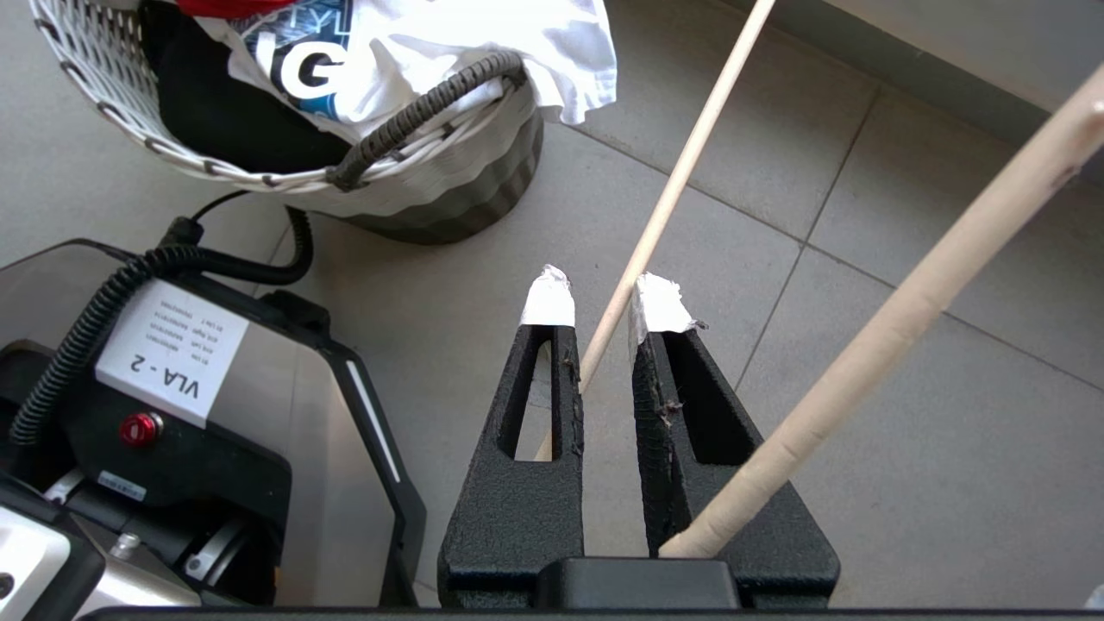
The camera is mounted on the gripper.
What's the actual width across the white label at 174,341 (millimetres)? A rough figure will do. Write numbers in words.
One hundred one millimetres.

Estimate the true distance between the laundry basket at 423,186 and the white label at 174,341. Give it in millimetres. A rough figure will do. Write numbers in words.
Two hundred forty-six millimetres.

